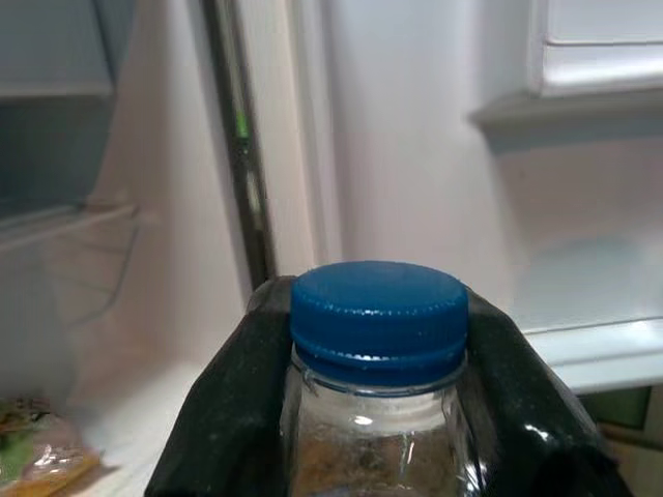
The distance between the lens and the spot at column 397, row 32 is 0.28 meters.
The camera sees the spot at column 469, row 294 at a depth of 0.08 meters.
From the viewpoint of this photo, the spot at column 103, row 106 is 0.37 meters away.
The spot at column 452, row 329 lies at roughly 0.07 meters from the camera.
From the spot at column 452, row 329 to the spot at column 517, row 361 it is 0.01 meters.
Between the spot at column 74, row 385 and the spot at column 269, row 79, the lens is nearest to the spot at column 269, row 79.
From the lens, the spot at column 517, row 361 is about 0.06 meters away.
